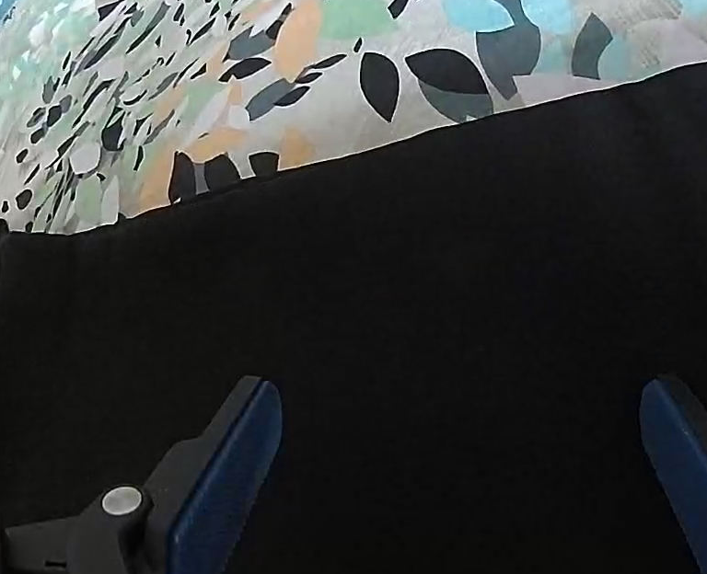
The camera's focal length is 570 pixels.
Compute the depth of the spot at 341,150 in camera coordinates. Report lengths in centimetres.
19.5 centimetres

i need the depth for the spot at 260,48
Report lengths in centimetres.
25.4 centimetres

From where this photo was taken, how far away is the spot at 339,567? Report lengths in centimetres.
13.8 centimetres

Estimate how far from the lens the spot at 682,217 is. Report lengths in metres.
0.113 metres

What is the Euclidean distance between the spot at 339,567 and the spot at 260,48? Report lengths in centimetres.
22.4 centimetres

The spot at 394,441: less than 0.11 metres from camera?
no

